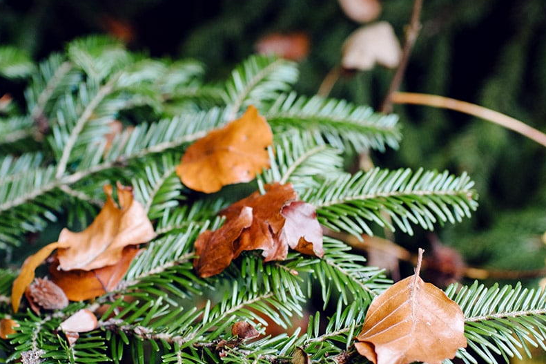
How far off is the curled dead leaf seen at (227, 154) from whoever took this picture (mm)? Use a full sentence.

Judging by eye, the curled dead leaf seen at (227, 154) is 311 mm from the camera.

